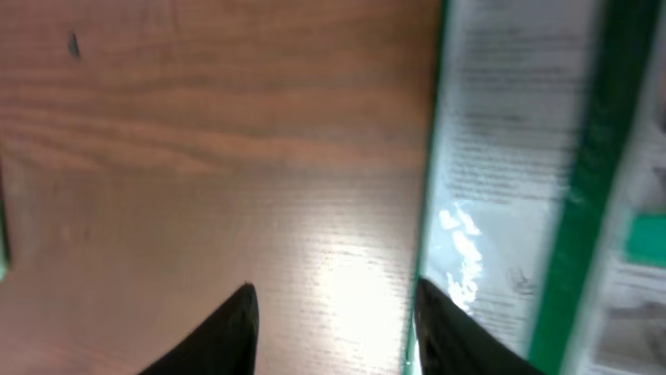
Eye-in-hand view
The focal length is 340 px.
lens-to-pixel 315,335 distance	0.218m
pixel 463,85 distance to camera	0.146m
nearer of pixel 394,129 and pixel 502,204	pixel 502,204
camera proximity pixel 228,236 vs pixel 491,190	pixel 491,190
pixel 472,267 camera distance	0.159m
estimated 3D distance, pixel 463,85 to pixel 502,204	0.055m
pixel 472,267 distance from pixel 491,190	0.038m
